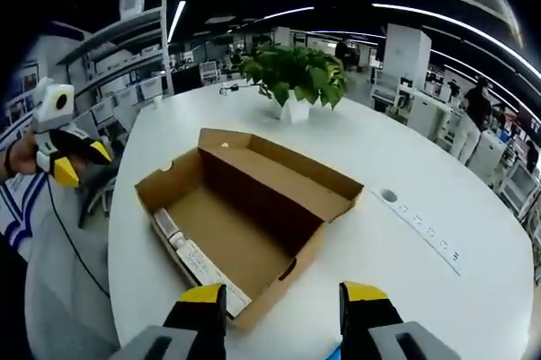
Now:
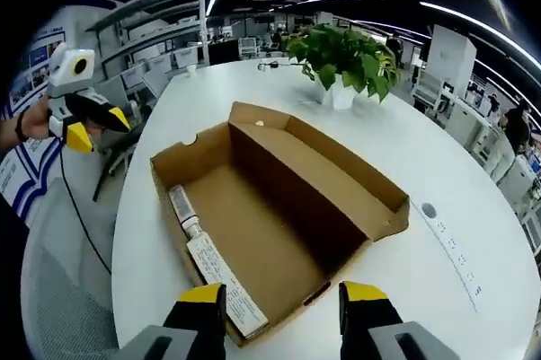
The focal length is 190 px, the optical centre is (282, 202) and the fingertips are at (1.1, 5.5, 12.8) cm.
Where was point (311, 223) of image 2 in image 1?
[278, 220]
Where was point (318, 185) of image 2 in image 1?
[280, 188]
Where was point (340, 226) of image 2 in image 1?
[301, 217]
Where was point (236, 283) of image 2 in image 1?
[221, 274]
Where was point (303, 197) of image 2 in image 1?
[268, 200]
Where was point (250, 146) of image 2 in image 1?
[219, 166]
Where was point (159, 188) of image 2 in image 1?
[145, 212]
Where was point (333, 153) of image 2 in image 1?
[292, 162]
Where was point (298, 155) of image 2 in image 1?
[261, 168]
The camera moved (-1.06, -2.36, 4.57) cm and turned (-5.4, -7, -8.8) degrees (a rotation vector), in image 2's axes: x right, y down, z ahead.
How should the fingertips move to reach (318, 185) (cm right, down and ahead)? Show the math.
Match in image 1: (280, 188)
Lens distortion: small
Corrected for the turn = (280, 188) rotated by (5.4, 7, 8.8) degrees = (307, 171)
Parallax in y = 171 - 185 = -14 px
Pixels from centre = 171 - 202 = -31 px
Depth = (focal length * move down - pixels from centre * move ahead) / parallax = (190 * (-2.36) - (-31) * 4.57) / (-14) = (-448.4 - (-141.67)) / (-14) = -306.73 / (-14) = 21.9 cm
Right of the camera: about 4.3 cm
Down from the camera: about -2.0 cm
Offset = (right, down, depth) - fingertips = (4.3, -2.0, 21.9) - (1.1, 5.5, 12.8) = (3.2, -7.5, 9.1) cm
Between the fingers? no
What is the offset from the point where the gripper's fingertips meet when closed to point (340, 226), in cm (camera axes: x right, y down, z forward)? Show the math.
Match in image 1: (301, 217)
Lens distortion: small
Corrected for the turn = (301, 217) rotated by (5.4, 7, 8.8) degrees = (323, 204)
Parallax in y = 204 - 226 = -22 px
Pixels from centre = 204 - 202 = 2 px
Depth = (focal length * move down - pixels from centre * move ahead) / parallax = (190 * (-2.36) - 2 * 4.57) / (-22) = (-448.4 - 9.14) / (-22) = -457.54 / (-22) = 20.8 cm
Right of the camera: about 6.6 cm
Down from the camera: about 2.8 cm
Offset = (right, down, depth) - fingertips = (6.6, 2.8, 20.8) - (1.1, 5.5, 12.8) = (5.5, -2.7, 8.0) cm
Between the fingers? no
